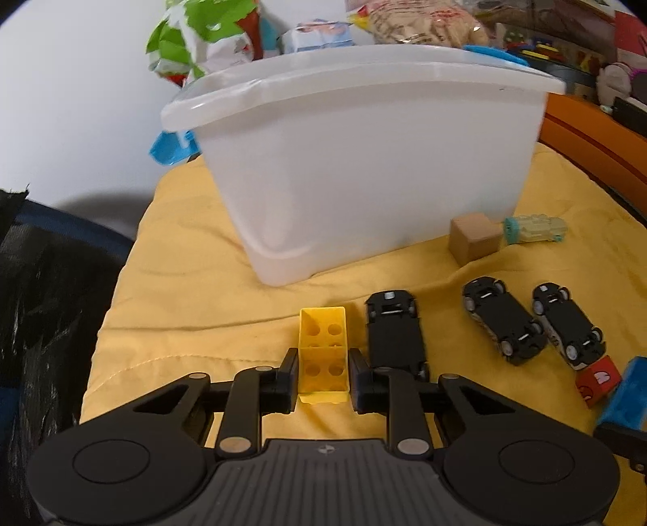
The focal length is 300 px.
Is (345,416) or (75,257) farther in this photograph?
(75,257)

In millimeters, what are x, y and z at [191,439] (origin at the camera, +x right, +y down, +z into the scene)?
(-31, 36, 59)

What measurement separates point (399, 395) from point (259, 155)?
0.124 m

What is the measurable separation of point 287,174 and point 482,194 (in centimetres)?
15.0

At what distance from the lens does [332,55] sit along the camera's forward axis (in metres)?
0.234

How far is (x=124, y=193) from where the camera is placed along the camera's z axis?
25.19 inches

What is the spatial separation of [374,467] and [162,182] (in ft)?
1.546

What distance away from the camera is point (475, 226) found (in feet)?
0.636

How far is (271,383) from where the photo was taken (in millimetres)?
102

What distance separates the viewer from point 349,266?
0.215m

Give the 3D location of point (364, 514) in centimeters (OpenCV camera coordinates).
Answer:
(0.7, 4.0, 4.2)

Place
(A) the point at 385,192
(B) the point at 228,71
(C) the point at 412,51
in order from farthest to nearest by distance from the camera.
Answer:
(C) the point at 412,51
(B) the point at 228,71
(A) the point at 385,192

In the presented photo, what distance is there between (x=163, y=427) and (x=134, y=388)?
0.136 metres

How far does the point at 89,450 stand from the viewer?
0.155 feet

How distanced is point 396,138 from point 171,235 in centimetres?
23.8

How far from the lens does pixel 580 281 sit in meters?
0.173

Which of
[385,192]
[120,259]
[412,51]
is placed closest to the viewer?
[385,192]

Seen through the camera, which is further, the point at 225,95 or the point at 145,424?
the point at 225,95

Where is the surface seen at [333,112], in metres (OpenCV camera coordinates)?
(0.005, -0.084, 0.129)

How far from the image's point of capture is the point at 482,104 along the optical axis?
0.141 metres

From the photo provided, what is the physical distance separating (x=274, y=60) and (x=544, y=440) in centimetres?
32.1

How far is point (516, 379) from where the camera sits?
139 millimetres

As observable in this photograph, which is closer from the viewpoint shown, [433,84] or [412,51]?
[433,84]
